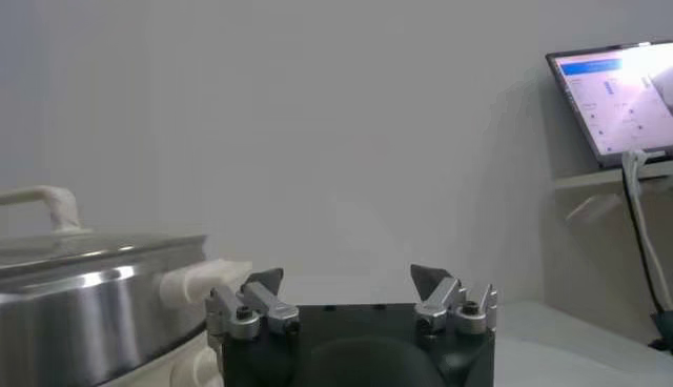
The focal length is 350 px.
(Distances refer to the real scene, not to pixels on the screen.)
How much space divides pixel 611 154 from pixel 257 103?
649 millimetres

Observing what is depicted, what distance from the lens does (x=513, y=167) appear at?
2.284 feet

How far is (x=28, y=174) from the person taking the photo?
2.097 feet

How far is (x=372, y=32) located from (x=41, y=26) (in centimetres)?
62.9

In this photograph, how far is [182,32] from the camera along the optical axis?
0.661 meters

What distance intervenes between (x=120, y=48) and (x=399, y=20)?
544 mm

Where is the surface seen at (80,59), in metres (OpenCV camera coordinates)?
(-0.490, -0.266, 0.650)

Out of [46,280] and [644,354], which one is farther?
[644,354]

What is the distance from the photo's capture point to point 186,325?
0.851ft

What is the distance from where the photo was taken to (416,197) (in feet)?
2.224

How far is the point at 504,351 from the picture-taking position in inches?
18.21

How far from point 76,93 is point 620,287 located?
1.135 m

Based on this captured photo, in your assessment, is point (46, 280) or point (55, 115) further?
point (55, 115)

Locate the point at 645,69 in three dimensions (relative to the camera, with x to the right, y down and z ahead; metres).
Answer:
(0.609, -0.258, 0.682)

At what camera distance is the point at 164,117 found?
0.660 metres

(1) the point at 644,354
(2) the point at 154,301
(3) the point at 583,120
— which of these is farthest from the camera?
(3) the point at 583,120

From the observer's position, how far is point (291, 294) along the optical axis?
646 millimetres

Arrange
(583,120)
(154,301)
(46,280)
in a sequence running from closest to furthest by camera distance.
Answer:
(46,280)
(154,301)
(583,120)

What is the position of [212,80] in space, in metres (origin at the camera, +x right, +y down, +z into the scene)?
(-0.241, -0.229, 0.662)

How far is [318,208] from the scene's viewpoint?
0.669m

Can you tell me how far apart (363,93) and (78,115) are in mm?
545

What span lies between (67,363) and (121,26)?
681mm

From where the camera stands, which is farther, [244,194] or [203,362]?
[244,194]
